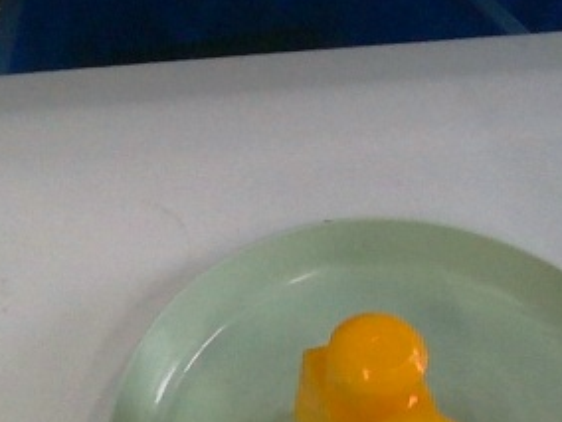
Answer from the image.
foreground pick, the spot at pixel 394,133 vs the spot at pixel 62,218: the spot at pixel 62,218
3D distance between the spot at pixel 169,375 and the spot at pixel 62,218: 9.7 cm
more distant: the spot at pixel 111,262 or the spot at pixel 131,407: the spot at pixel 111,262
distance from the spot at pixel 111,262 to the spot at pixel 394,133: 14.6 cm
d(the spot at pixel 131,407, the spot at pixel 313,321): 7.3 cm
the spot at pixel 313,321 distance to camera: 28.4 cm
